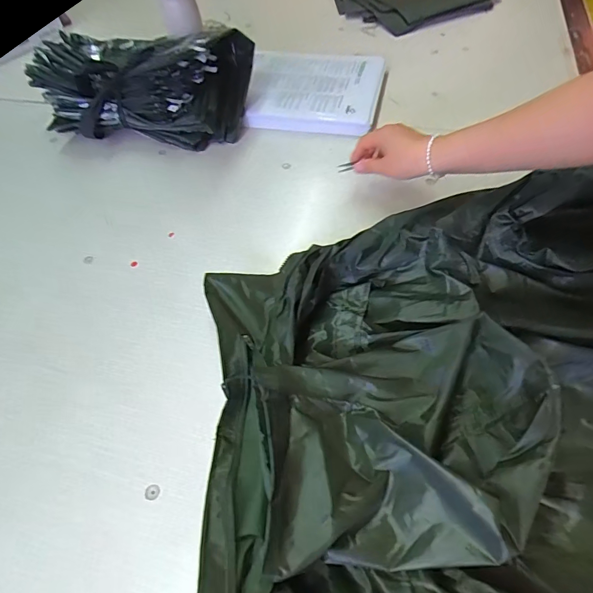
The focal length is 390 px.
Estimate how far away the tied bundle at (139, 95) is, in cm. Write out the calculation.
Endpoints: (25, 65), (248, 92)
Actual size ≈ 38.0 cm
Size in pixels = √((248 - 25)² + (92 - 65)²) = 225 px
Distance = focal length · actual size / size in pixels = 390 · 38.0 / 225 = 65.9 cm
